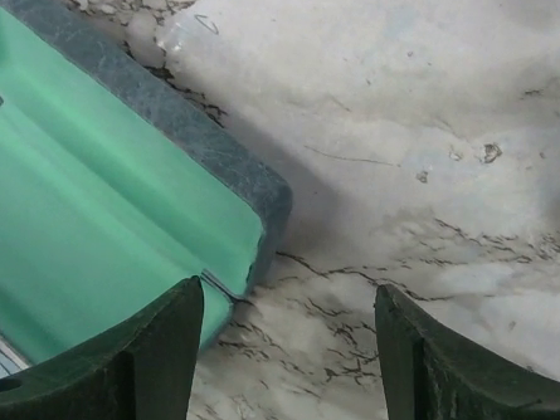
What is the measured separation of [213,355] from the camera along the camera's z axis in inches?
8.42

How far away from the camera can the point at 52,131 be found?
22.1 centimetres

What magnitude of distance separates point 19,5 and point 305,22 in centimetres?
9.9

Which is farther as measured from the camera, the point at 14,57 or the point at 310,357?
the point at 14,57

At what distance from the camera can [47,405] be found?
0.210ft

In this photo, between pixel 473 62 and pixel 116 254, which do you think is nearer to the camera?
pixel 473 62

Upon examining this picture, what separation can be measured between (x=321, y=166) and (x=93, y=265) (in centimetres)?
10.3

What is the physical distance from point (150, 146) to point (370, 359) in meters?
0.122

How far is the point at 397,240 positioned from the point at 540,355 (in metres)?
0.067

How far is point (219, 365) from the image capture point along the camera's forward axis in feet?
0.699

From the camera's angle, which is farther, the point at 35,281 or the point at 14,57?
the point at 14,57

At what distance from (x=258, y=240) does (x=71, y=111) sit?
4.61 inches

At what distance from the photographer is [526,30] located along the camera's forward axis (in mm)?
171

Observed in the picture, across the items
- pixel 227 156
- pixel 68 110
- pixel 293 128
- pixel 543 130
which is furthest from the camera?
pixel 68 110

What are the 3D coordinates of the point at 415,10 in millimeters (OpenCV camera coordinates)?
(50, -74, 182)

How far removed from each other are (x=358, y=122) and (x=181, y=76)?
3.06 inches

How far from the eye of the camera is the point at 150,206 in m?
0.211

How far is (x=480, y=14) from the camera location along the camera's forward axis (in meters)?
0.176

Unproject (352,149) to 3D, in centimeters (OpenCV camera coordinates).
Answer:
(2.8, -2.4, 19.2)

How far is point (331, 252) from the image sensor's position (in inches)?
7.72

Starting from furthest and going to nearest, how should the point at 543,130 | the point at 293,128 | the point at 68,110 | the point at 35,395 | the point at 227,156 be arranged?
1. the point at 68,110
2. the point at 293,128
3. the point at 543,130
4. the point at 227,156
5. the point at 35,395

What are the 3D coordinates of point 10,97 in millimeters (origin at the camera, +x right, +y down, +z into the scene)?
(-119, -50, 226)

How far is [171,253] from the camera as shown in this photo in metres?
0.208
